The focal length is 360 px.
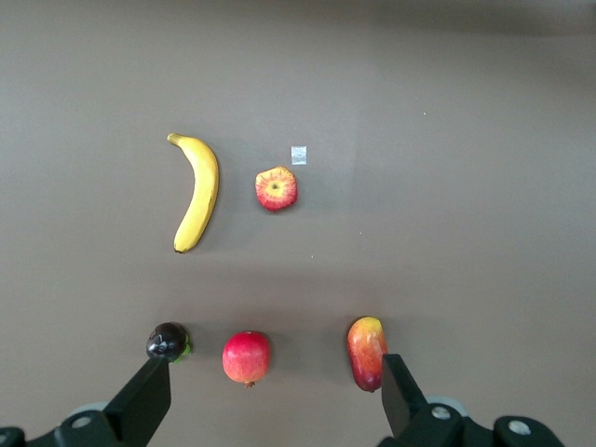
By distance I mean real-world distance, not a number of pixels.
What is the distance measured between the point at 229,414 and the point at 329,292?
27.8cm

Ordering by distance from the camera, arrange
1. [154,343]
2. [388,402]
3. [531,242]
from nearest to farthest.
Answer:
[388,402]
[154,343]
[531,242]

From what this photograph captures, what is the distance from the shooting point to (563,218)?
59.9cm

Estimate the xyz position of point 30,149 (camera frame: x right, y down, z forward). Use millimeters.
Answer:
(-443, -128, 586)

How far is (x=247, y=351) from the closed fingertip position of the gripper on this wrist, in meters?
0.419

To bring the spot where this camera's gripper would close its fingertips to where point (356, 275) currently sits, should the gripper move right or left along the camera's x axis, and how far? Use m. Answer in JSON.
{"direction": "right", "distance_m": 0.103}

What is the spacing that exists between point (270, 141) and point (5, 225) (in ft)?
1.524

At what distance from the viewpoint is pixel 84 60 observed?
22.60 inches

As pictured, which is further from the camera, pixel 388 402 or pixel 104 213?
pixel 104 213

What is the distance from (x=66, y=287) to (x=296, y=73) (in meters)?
0.524

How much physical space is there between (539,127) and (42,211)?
83.4cm

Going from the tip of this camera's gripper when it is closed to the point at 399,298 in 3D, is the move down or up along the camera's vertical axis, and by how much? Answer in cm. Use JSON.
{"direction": "down", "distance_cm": 5.8}

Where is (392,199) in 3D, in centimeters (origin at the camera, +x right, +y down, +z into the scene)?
(15.1, -4.6, 59.5)

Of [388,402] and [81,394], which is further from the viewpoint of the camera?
[81,394]

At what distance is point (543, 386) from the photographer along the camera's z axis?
623mm

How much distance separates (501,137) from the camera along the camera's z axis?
1.930 ft

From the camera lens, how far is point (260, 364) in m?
0.558

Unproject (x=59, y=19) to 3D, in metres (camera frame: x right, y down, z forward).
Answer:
(-0.384, -0.331, 0.569)

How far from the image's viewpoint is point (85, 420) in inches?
4.32

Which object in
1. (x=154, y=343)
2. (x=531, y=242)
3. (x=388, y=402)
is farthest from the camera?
(x=531, y=242)

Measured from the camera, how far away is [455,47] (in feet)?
1.889

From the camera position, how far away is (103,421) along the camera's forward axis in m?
0.109

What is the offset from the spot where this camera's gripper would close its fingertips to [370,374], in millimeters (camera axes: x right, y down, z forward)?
(120, 170, 403)

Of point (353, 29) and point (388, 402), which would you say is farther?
point (353, 29)

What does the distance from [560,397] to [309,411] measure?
0.438 meters

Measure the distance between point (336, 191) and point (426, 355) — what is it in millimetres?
322

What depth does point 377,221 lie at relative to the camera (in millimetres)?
598
